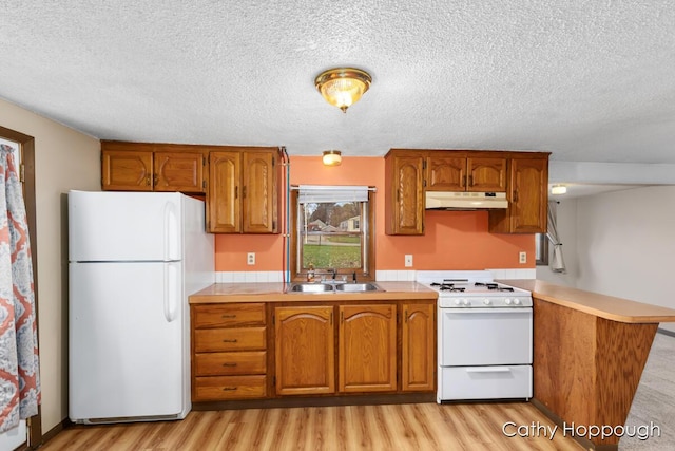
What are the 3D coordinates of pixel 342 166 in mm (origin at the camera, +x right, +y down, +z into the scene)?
(48, -599, 3434)

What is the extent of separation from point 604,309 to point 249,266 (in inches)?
110

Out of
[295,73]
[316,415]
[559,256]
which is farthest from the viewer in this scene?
[559,256]

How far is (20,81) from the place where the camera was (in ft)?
5.79

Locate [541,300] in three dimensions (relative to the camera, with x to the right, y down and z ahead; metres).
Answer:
(1.62, 0.59, 2.68)

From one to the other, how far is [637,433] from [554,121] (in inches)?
88.9

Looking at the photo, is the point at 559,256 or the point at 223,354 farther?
the point at 559,256

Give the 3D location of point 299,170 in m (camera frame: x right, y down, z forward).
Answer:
(-0.39, -0.55, 3.41)

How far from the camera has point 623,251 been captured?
5305 millimetres

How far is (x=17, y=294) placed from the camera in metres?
1.97

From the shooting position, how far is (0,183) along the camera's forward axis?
1893mm

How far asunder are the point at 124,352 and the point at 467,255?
314 centimetres

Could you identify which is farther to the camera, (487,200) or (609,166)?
(609,166)

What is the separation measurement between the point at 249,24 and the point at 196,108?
101 cm

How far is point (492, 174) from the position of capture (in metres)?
3.17

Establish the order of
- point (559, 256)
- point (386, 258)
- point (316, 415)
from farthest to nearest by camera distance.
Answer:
point (559, 256) > point (386, 258) > point (316, 415)

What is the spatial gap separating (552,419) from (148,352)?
302cm

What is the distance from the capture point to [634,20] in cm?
126

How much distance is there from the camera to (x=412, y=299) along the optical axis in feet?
9.12

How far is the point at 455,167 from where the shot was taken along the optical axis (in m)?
3.15

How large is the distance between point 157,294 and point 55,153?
1213 mm

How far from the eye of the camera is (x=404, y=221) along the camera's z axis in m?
3.14
